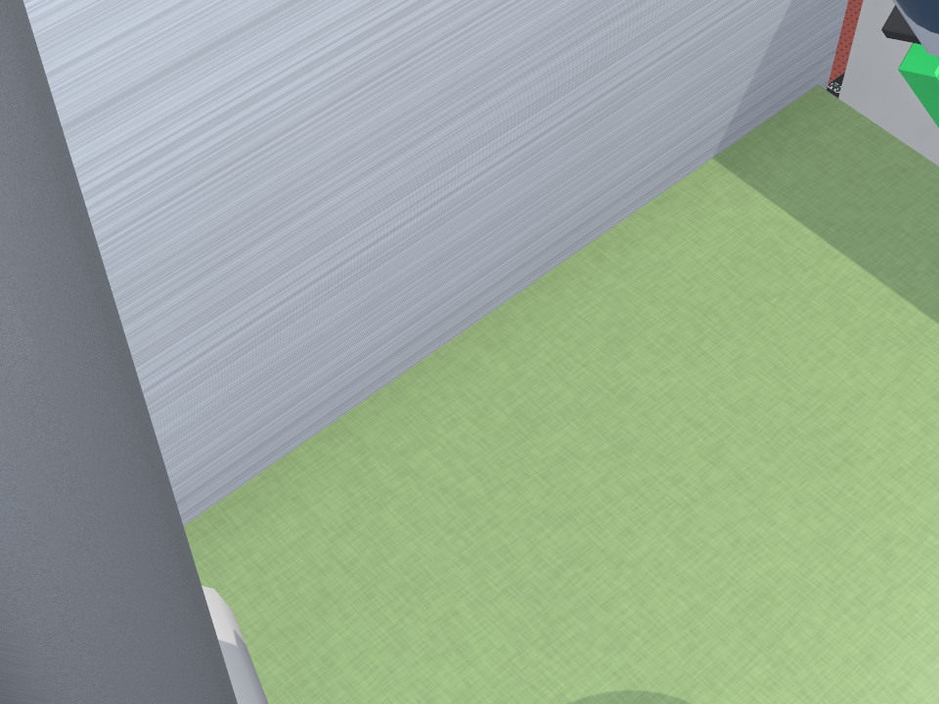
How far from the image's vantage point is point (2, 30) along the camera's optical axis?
0.307m

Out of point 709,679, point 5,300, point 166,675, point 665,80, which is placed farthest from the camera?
point 665,80

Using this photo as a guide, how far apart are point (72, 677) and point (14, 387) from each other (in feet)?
0.432

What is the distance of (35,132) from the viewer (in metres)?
0.329

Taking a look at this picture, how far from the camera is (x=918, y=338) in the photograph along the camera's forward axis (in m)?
0.933

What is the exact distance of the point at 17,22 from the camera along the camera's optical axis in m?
0.317

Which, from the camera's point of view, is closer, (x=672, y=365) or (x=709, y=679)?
(x=709, y=679)

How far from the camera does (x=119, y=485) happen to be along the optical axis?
16.41 inches

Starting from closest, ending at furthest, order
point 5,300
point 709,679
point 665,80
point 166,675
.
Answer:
point 5,300 < point 166,675 < point 709,679 < point 665,80

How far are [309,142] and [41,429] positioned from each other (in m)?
0.369

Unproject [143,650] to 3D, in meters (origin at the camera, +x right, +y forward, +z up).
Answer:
(-0.095, 0.471, -0.087)

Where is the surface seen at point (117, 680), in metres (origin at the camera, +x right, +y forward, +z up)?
(-0.102, 0.472, -0.095)

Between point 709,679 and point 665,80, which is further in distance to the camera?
point 665,80

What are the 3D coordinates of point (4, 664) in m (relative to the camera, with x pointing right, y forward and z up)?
(-0.130, 0.453, -0.087)

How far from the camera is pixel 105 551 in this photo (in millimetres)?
425

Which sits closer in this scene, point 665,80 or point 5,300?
point 5,300

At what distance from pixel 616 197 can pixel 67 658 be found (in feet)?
1.893

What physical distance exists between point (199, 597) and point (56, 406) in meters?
0.147

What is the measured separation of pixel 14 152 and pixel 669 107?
0.659 m

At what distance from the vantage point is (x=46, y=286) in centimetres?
35.1

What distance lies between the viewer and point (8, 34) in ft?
1.020

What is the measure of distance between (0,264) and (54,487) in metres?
0.079

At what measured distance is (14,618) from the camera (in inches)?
16.89
